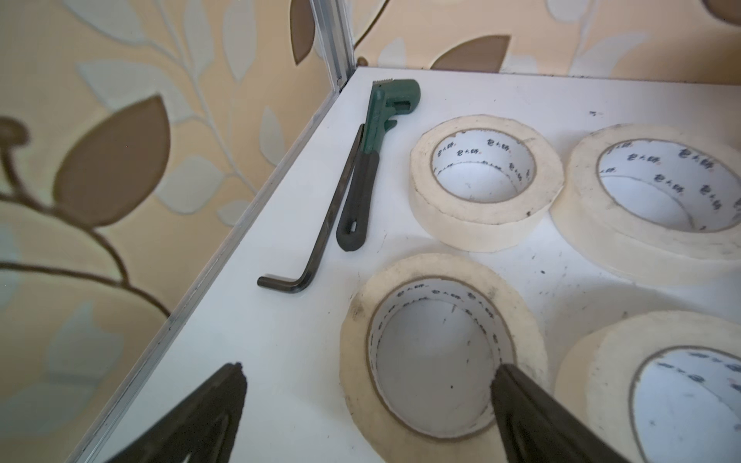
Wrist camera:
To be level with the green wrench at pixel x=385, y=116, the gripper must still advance 0.251 m.
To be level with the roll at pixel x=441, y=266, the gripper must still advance 0.079 m.
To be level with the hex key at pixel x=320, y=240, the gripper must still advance 0.143 m.
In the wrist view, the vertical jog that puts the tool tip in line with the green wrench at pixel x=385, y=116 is 0.064 m up.
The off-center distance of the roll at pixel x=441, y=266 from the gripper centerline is 0.047 m to the right.
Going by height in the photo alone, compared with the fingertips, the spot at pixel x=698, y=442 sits lower.
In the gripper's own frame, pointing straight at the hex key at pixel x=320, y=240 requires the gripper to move down.
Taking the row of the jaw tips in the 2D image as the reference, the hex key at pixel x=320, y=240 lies above it.
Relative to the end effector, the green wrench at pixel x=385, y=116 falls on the right.
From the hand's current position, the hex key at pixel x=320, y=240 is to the left.
